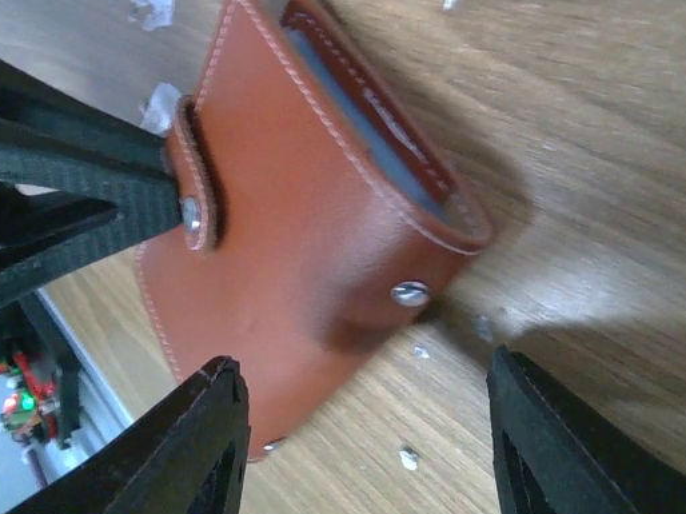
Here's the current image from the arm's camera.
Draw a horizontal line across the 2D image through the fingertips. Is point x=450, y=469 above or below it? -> Point x=450, y=469 appears below the fingertips in the 2D image.
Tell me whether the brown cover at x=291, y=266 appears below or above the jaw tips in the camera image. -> The brown cover at x=291, y=266 appears above the jaw tips in the camera image.
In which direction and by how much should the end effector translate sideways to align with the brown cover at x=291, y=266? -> For the brown cover at x=291, y=266: 1.6 cm to the left.
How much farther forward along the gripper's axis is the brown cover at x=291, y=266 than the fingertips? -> 2.1 cm ahead.
